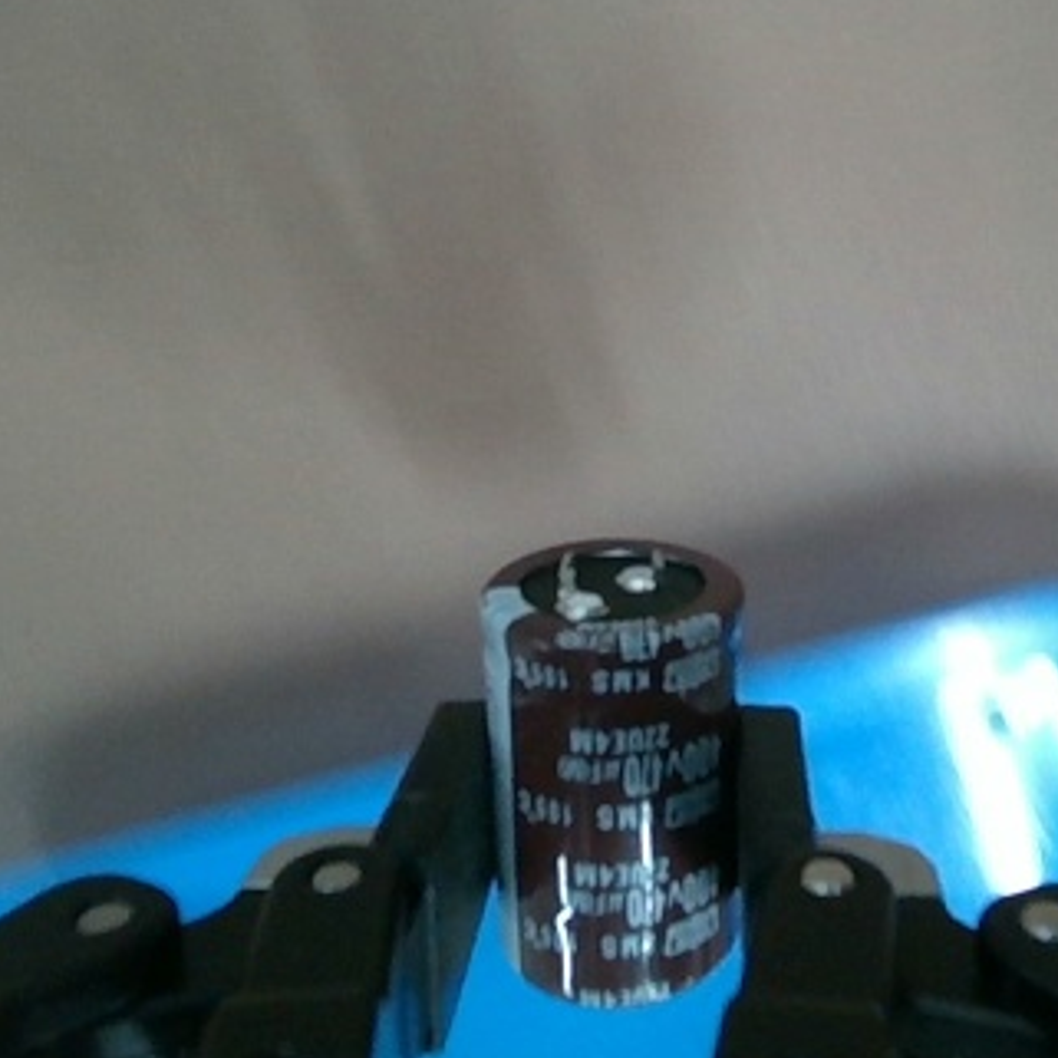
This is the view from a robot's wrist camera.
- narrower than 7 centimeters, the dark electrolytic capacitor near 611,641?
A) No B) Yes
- B
